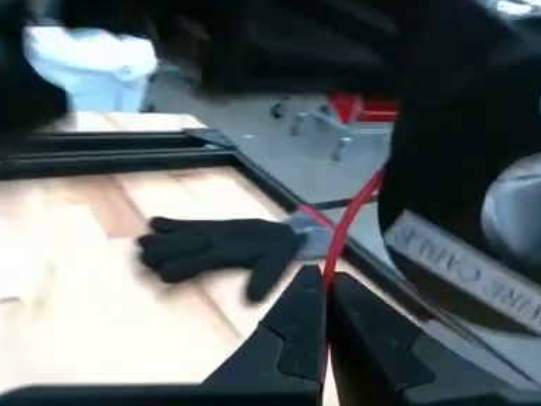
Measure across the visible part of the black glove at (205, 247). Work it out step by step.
True size ≈ 13.6 cm
Opposite edges: (147, 234), (286, 267)
Size in pixels = √((286 - 147)² + (267 - 234)²) = 143 px
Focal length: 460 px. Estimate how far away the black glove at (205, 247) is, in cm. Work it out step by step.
Depth = focal length × true size / size in pixels = 460 × 13.6 / 143 = 43.7 cm
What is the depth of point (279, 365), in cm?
6.2
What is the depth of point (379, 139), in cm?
378.8
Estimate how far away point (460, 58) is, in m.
0.10
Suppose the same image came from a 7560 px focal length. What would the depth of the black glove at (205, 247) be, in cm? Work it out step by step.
Depth = focal length × true size / size in pixels = 7560 × 13.6 / 143 = 719.0 cm
